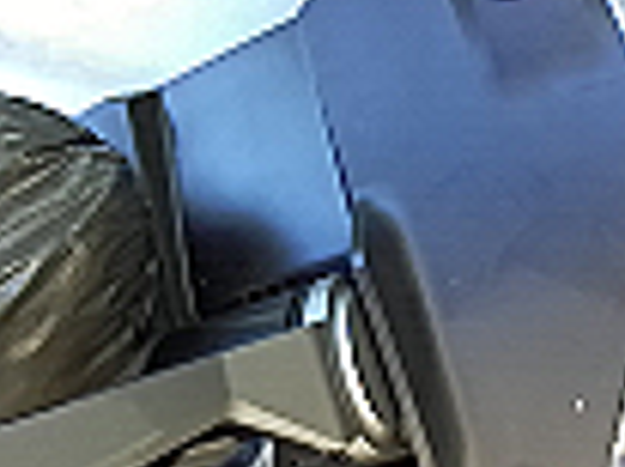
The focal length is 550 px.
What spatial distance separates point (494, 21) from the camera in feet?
1.26

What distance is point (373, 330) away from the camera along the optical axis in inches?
14.43

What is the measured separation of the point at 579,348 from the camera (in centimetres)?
34.7

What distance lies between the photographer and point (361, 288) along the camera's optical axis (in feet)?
1.23

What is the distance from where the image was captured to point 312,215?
46.1cm

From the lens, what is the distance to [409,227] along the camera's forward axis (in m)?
0.40

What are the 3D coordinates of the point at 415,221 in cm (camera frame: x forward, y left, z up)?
(40.2, -7.7, 0.9)

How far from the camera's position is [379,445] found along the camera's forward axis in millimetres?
348

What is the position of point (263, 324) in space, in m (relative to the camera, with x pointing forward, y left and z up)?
(0.349, 0.029, -0.057)

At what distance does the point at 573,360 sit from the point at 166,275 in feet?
1.06

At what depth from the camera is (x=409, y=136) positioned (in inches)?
16.17

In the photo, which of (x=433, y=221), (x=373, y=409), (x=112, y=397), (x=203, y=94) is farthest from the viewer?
(x=203, y=94)

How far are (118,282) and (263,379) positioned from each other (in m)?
0.13

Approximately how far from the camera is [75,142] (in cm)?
37.6

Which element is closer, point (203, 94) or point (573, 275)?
point (573, 275)

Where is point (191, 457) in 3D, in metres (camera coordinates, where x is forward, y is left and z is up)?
(0.309, 0.065, -0.122)

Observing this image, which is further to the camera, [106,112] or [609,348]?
[106,112]

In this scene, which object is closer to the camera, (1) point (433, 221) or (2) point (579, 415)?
(2) point (579, 415)

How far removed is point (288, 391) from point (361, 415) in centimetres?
5.3

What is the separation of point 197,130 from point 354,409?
0.33 m

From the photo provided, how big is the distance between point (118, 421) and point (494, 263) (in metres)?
0.26

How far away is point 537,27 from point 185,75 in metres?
0.34

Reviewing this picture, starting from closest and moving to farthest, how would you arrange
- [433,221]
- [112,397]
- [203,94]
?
[112,397] → [433,221] → [203,94]
